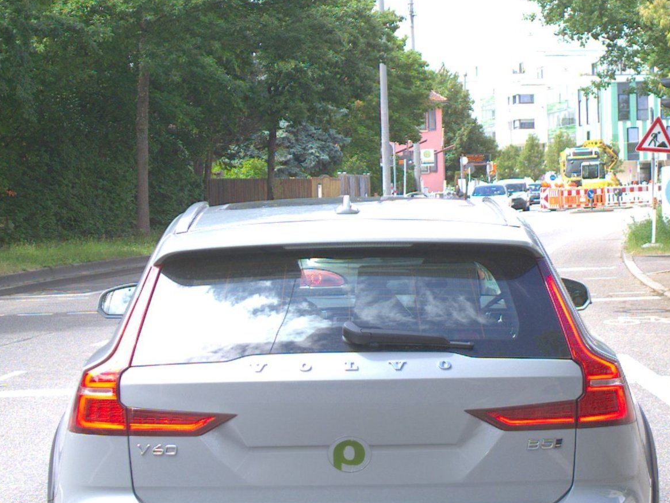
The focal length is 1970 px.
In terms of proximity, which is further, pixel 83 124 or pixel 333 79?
pixel 333 79

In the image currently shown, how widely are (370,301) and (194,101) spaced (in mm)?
47976

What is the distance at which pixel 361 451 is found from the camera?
5.38m

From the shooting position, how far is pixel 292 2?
49.8 meters

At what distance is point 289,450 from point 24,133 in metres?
46.5

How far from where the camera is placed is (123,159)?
185 ft

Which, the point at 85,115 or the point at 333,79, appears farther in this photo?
the point at 333,79

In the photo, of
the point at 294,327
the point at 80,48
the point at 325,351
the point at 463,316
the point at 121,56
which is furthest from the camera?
the point at 121,56

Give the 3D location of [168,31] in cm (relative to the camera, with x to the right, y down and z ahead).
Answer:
(-409, -539, 4837)

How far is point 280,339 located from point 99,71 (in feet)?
142

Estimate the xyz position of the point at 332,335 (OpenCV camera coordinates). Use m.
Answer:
(-0.01, 0.31, 7.32)

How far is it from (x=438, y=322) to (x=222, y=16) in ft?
160

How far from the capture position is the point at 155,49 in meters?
49.2

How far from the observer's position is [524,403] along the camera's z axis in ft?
17.5

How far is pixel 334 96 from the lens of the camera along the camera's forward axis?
194 ft

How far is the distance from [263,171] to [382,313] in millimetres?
64934

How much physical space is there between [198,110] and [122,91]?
2301 mm

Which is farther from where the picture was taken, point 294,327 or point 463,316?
point 294,327

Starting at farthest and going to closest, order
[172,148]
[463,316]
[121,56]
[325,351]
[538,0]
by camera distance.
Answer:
[172,148], [121,56], [538,0], [325,351], [463,316]

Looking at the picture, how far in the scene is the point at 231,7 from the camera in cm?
4957

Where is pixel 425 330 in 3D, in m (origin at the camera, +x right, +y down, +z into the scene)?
(0.33, 0.28, 7.16)

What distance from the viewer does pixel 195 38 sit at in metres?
50.9

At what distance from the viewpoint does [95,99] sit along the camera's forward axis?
53.4 metres
